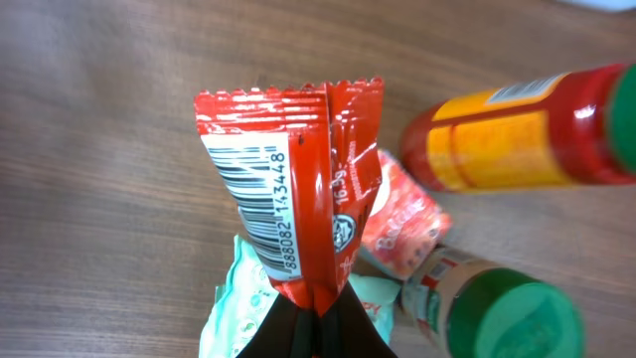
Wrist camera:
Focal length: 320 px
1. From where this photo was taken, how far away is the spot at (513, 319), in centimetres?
16.3 cm
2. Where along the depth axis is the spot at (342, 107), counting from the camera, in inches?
2.5 in
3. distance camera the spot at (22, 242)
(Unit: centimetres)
19.7 cm
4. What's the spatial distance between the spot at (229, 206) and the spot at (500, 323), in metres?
0.172 m
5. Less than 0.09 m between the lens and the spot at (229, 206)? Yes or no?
no
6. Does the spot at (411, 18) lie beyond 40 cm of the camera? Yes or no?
no
